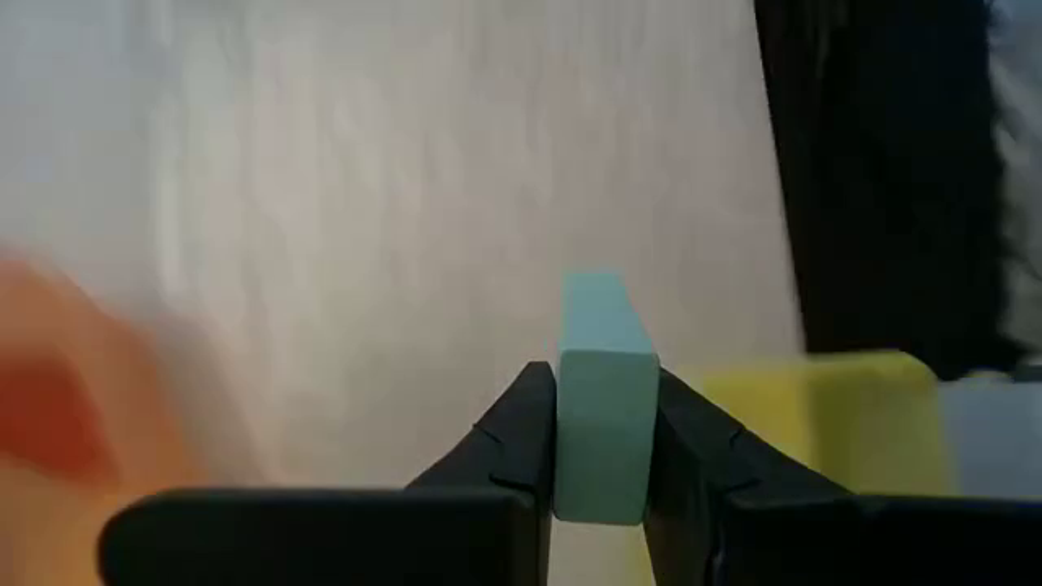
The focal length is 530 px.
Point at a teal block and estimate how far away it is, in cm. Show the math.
Location: (606, 352)
Edge pixels: (557, 395), (656, 401)
Apparent size = sqrt((656 - 557)^2 + (401 - 395)^2) = 99 px
True size: about 1.5 cm
Distance from the camera = focal length * true size / apparent size = 530 * 1.5 / 99 = 8.0 cm
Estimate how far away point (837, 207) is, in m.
0.326
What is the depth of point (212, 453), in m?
0.217
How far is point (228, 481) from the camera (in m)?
0.218
